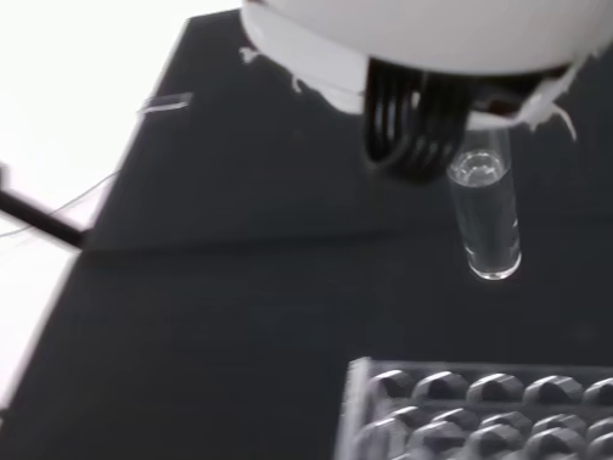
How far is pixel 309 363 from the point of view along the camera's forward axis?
444mm

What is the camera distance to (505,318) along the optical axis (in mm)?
424

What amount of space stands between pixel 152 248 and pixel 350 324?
0.178 m

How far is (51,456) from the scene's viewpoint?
17.91 inches

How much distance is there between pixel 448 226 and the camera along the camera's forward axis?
19.03 inches

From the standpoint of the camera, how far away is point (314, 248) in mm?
505

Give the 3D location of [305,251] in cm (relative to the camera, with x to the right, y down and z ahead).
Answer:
(0.0, 1.5, 50.6)

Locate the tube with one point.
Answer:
[484,213]

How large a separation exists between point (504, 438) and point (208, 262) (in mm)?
242

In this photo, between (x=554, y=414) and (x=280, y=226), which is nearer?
(x=554, y=414)

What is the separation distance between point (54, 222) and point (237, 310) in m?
0.193

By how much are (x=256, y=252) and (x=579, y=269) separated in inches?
8.41

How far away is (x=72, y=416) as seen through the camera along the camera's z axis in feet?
1.545

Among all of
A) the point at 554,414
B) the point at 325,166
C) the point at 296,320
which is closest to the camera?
the point at 554,414

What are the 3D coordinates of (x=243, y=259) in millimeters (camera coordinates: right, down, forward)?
(-44, 21, 518)

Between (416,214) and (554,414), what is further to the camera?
(416,214)

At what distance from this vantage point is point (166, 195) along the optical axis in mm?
592

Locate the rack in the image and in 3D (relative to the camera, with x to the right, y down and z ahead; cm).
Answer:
(522,441), at (10.8, 10.6, 37.2)

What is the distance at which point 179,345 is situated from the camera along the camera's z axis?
484 millimetres
